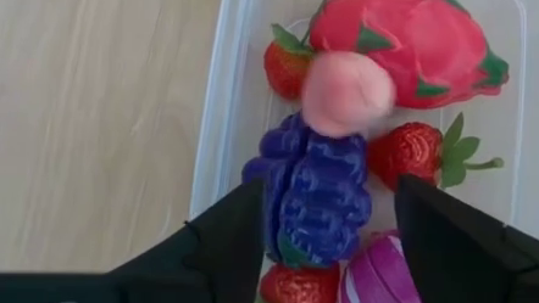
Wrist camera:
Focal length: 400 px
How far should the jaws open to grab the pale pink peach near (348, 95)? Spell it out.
three centimetres
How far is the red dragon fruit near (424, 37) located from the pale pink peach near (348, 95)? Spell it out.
four centimetres
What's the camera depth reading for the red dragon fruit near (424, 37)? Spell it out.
fourteen centimetres
